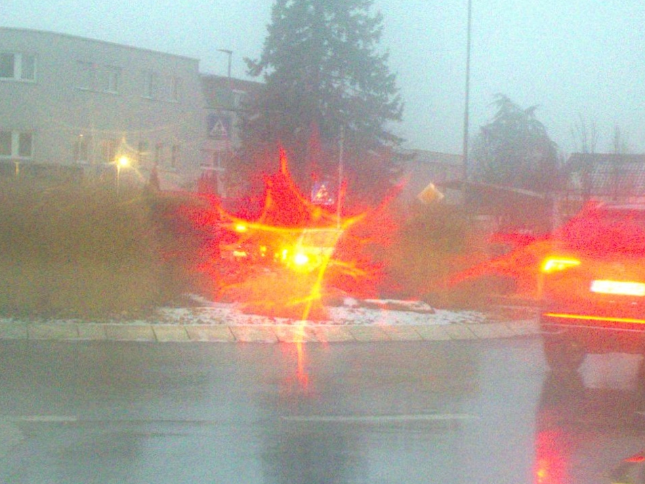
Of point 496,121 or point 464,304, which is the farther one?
point 496,121

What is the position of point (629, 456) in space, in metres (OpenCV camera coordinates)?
(2.78, 1.93, 20.94)

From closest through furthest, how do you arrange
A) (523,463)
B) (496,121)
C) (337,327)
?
(523,463), (337,327), (496,121)

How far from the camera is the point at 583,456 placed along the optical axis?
21.1 metres

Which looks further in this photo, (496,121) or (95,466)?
(496,121)

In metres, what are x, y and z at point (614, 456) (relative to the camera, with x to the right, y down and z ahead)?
(2.65, 1.94, 21.05)

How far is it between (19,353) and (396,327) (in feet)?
13.7

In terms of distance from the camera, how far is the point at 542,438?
841 inches

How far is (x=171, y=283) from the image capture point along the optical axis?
25064mm

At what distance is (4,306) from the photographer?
24570 mm

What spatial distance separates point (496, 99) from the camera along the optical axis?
64.0m

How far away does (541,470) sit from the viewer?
21141mm

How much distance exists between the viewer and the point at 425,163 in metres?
64.2

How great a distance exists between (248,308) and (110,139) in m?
51.1

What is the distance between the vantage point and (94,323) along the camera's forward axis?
23.7m

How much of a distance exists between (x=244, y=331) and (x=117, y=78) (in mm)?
52215

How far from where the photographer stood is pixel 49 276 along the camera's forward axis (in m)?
24.6

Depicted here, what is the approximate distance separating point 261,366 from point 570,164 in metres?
37.0

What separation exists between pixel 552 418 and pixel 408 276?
738 centimetres

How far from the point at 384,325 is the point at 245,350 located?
192 centimetres

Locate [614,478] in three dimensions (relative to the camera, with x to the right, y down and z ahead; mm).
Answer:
(2650, 2139, 21059)

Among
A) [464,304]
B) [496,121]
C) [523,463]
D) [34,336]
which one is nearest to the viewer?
[523,463]

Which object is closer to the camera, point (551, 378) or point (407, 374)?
point (551, 378)
